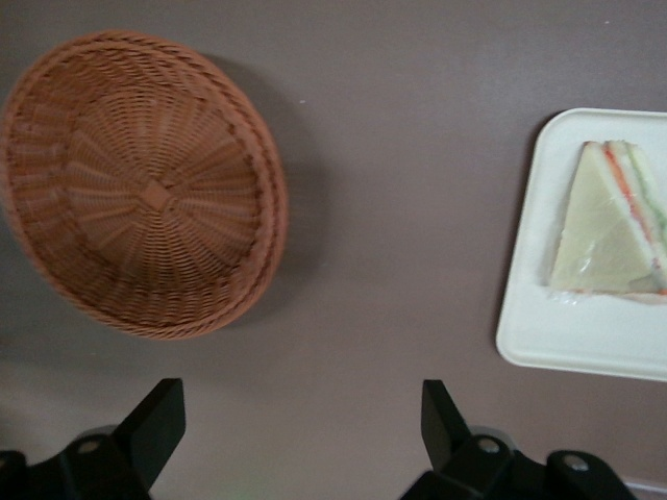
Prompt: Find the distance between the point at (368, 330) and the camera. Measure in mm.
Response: around 457 mm

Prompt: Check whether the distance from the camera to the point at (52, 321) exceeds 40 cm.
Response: yep

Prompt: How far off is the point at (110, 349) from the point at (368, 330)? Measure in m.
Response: around 0.325 m

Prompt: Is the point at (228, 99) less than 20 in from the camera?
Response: yep

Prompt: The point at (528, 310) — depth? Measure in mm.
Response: around 424 mm

